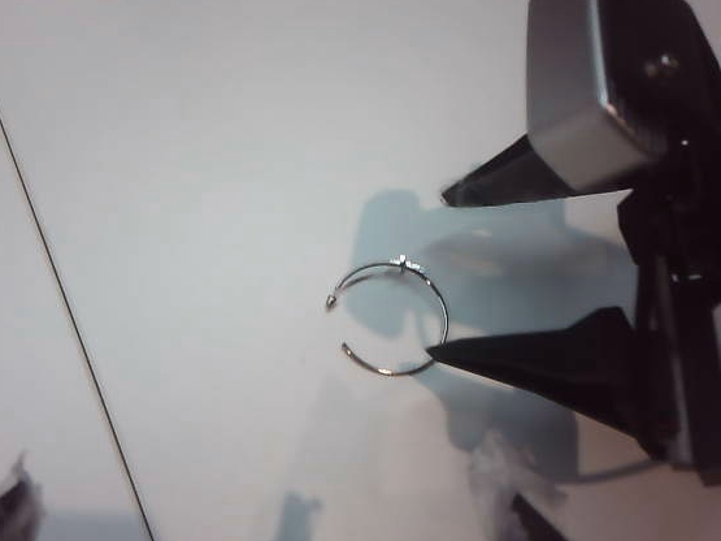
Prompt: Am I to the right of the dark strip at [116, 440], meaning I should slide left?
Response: Yes.

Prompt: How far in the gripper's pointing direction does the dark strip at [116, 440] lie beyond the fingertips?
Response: Approx. 4.1 inches.

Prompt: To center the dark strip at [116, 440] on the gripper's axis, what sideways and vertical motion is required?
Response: 2.8 inches left and 3.6 inches down.

